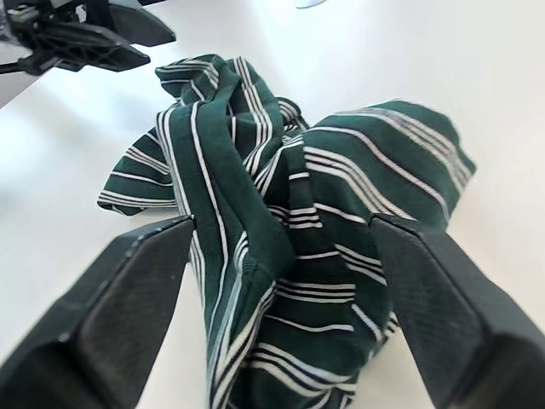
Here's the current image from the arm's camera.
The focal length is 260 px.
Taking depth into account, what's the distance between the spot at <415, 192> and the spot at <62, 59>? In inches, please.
Best guess: 10.8 inches.

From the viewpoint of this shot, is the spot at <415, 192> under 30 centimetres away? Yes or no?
Yes

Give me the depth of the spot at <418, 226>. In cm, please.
Maybe 7.6 centimetres.

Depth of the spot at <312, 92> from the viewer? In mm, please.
About 237 millimetres from the camera.

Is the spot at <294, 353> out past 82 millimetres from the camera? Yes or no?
Yes

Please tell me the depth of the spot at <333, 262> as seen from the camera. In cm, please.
It's 11.6 centimetres away.

